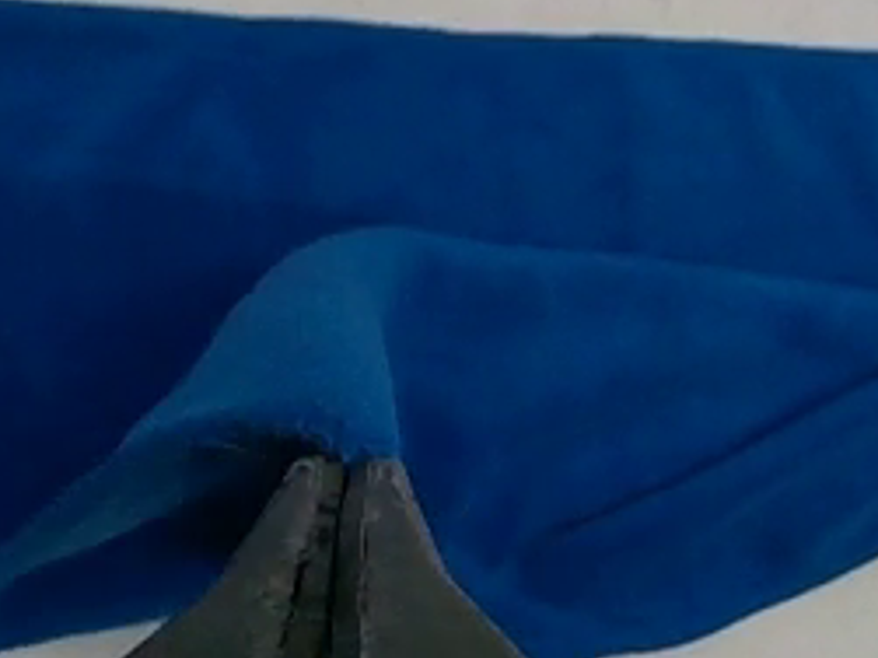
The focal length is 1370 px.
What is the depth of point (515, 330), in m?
0.32
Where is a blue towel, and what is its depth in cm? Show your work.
Position in the image: (697, 323)
Endpoints: (543, 41), (595, 655)
Size in the image = √((595 − 543)² + (655 − 41)²) = 616 px
True size ≈ 15.3 cm
Distance = focal length × true size / size in the image = 1370 × 15.3 / 616 = 34.0 cm
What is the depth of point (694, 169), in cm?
36.5
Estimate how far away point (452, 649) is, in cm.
9.3
